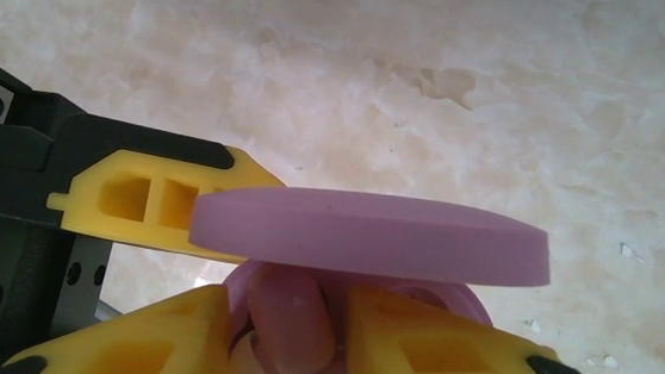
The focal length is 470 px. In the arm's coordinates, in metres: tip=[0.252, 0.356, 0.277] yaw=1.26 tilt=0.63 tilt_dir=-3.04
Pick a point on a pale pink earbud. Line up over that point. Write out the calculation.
Pale pink earbud: pixel (293, 325)
Going straight down, the gripper lands at: (287, 307)
Error right in the picture: about 0.003 m
Error up in the picture: about -0.001 m
Picture right, in the arm's axes = (cos(yaw), sin(yaw)) = (cos(1.26), sin(1.26)) = (0.306, 0.952)
Picture up, in the arm's axes = (-sin(yaw), cos(yaw)) = (-0.952, 0.306)
Move = error right * picture right + error up * picture up = 0.003 * (0.306, 0.952) + (-0.001) * (-0.952, 0.306) = (0.002, 0.003) m
New position = tip + move = (0.252, 0.356) + (0.002, 0.003) = (0.254, 0.359) m
Distance to move = sqrt(0.002^2 + 0.003^2) = 0.004 m
Already lined up (within 0.02 m)? 0.004 < 0.02, so yes
